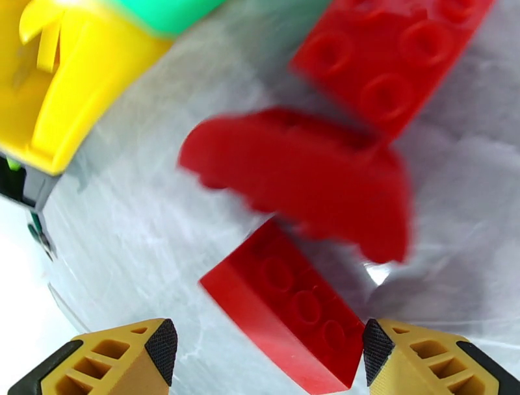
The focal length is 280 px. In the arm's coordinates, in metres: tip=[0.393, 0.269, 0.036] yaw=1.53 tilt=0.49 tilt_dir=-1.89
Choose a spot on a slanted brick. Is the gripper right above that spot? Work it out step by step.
Slanted brick: pixel (286, 318)
Spot straight below the gripper: (274, 335)
Error right in the picture ≈ 0.006 m
Error up in the picture ≈ 0.015 m
Picture right, in the arm's axes = (cos(yaw), sin(yaw)) = (cos(1.53), sin(1.53)) = (0.041, 0.999)
Picture up, in the arm's axes = (-sin(yaw), cos(yaw)) = (-0.999, 0.041)
Move = error right × picture right + error up × picture up = 0.006 × (0.041, 0.999) + 0.015 × (-0.999, 0.041) = (-0.015, 0.007) m
Target = tip + move = (0.393, 0.269) + (-0.015, 0.007) = (0.378, 0.276) m
Distance to move = √((-0.015)² + 0.007²) = 0.017 m
Lined up (within 0.02 m)? 0.017 < 0.02, so yes
